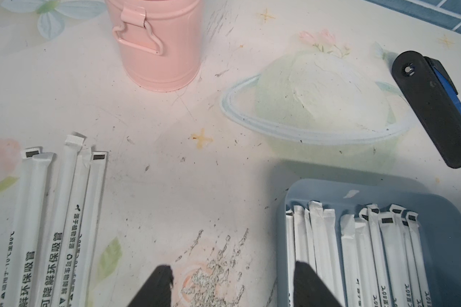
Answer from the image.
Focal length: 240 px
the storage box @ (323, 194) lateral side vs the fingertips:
Right.
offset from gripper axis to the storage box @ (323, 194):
9 cm right; 8 cm down.
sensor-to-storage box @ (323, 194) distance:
25 cm.
